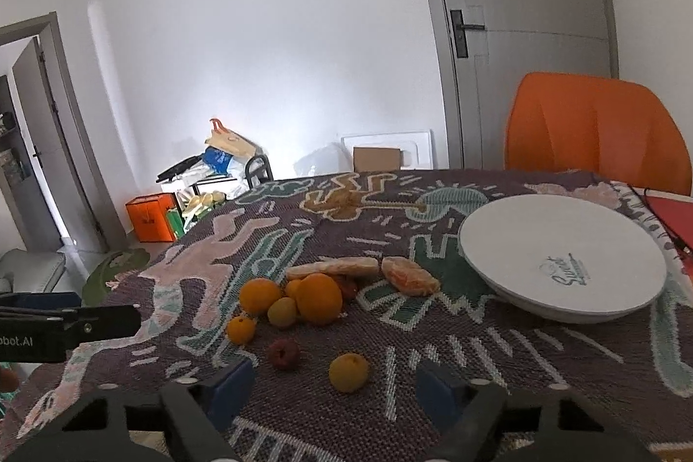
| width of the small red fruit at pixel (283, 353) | 2.6 centimetres. |
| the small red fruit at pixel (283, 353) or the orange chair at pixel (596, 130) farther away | The orange chair. |
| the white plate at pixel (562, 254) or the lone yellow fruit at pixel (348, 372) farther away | The white plate. |
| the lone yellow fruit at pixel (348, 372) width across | 3.0 centimetres. |
